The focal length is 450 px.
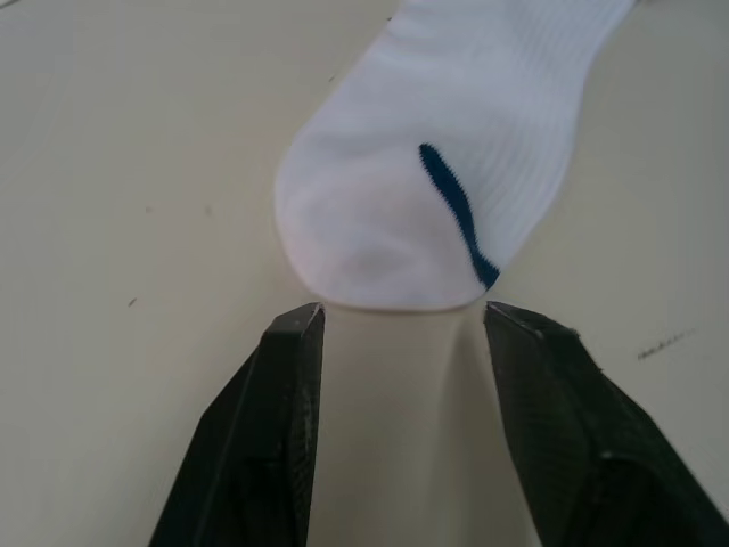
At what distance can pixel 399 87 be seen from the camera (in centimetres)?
15.1

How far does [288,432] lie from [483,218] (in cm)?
8.4

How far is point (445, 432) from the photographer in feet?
0.326

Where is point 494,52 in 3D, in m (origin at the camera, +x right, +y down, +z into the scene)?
(0.046, -0.078, 0.159)

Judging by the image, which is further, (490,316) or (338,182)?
(338,182)

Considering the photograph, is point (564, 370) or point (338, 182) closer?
point (564, 370)

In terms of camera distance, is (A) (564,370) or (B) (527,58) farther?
(B) (527,58)

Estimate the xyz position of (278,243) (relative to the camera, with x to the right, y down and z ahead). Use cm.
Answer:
(-2.4, -0.8, 12.3)

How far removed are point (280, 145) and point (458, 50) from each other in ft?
0.245

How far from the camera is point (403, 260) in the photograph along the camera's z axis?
11.6cm

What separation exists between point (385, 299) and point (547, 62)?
0.112 m

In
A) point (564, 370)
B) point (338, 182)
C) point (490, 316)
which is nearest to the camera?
point (564, 370)

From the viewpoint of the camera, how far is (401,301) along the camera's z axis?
0.374 feet

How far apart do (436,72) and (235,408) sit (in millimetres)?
134

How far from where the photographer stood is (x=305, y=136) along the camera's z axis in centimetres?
14.0

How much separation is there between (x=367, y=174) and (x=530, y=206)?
4.7cm

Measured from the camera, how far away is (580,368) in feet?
0.218

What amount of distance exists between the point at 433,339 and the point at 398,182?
0.043 metres

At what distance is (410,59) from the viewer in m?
0.158

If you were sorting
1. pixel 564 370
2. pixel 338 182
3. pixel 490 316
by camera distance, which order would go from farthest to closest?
pixel 338 182 → pixel 490 316 → pixel 564 370

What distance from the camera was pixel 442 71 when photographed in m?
0.155

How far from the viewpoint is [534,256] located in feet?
0.397

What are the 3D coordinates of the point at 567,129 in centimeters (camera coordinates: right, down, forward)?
(6.6, -4.7, 14.6)
